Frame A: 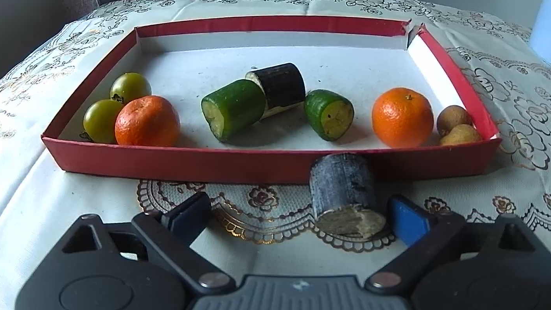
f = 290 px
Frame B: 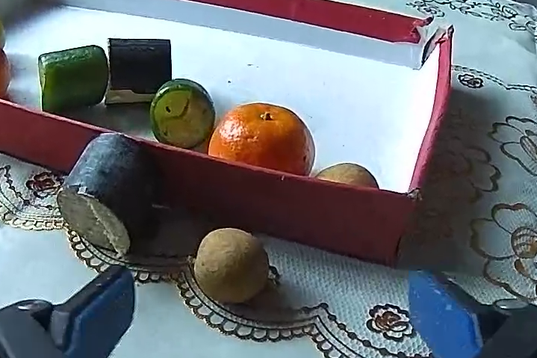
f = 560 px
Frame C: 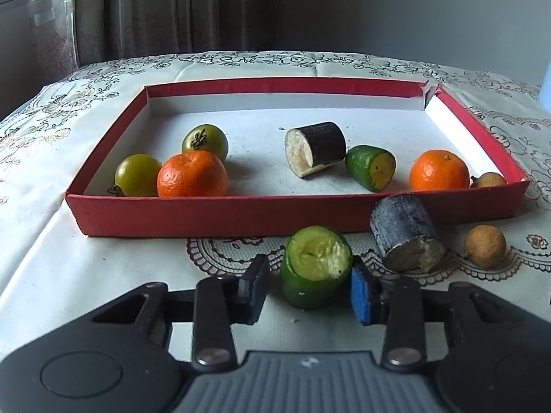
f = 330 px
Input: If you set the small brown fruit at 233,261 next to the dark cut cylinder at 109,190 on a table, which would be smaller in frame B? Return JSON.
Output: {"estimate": "small brown fruit"}
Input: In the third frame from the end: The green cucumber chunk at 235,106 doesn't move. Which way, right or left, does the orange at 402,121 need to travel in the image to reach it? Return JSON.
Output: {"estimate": "left"}
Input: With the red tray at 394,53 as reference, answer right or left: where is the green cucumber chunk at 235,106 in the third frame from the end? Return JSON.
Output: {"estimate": "left"}
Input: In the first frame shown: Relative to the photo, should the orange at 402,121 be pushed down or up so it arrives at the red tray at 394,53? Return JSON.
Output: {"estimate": "up"}
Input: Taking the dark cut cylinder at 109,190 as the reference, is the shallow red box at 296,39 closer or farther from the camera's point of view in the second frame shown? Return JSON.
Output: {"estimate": "farther"}
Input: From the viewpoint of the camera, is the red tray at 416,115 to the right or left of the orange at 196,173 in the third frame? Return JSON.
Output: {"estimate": "right"}
